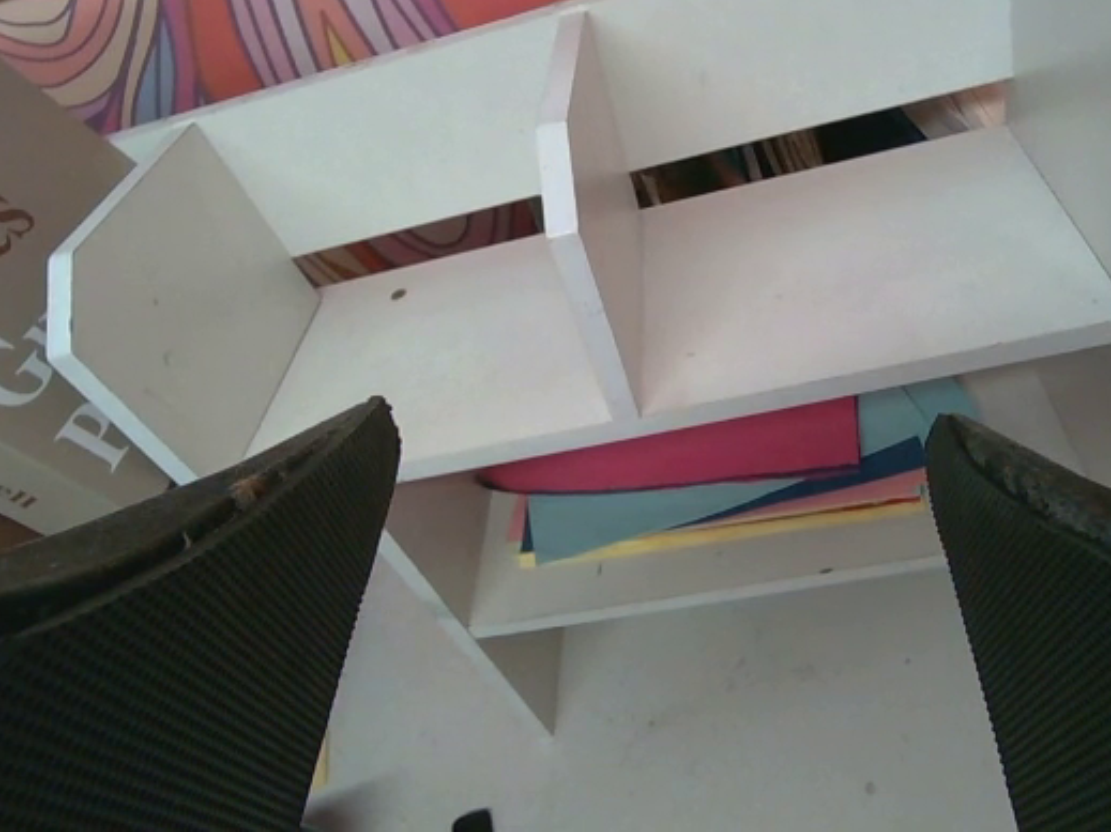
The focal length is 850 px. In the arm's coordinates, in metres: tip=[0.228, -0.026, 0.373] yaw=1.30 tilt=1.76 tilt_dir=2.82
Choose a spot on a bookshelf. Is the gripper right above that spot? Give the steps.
Bookshelf: pixel (998, 255)
Where the gripper would land: (793, 749)
Offset right in the picture ≈ 0.105 m
Offset up in the picture ≈ 0.180 m
Picture right, in the arm's axes = (cos(yaw), sin(yaw)) = (cos(1.30), sin(1.30)) = (0.267, 0.964)
Picture up, in the arm's axes = (-sin(yaw), cos(yaw)) = (-0.964, 0.267)
Move = offset right × picture right + offset up × picture up = 0.105 × (0.267, 0.964) + 0.180 × (-0.964, 0.267) = (-0.145, 0.149) m
Target = tip + move = (0.228, -0.026) + (-0.145, 0.149) = (0.083, 0.123) m
Length of the move = √((-0.145)² + 0.149²) = 0.208 m
Lined up (within 0.02 m)? 0.208 ≥ 0.02, so no
